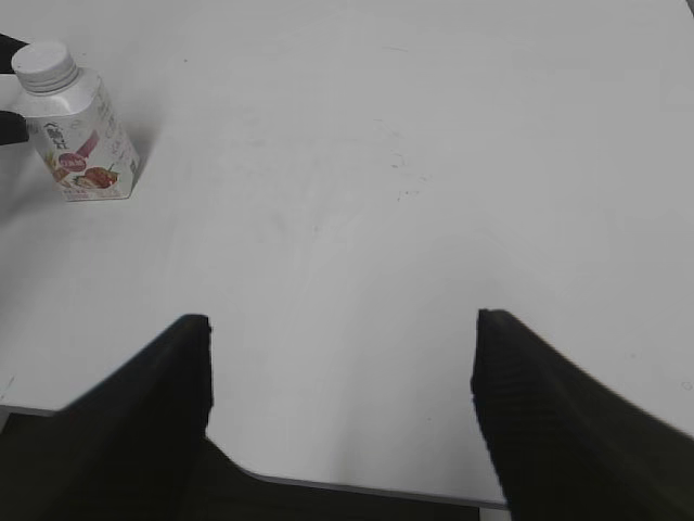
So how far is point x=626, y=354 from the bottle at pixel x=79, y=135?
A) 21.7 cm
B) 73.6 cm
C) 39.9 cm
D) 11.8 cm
C
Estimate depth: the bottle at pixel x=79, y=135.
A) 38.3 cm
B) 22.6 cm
A
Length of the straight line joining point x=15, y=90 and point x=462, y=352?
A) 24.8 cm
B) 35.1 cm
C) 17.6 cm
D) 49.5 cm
D
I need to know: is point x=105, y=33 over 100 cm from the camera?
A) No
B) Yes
A
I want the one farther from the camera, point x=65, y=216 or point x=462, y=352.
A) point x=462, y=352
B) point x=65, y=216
B
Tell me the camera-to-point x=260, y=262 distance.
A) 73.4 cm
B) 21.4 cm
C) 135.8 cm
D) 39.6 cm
D
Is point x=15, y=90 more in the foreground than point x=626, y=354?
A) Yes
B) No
B
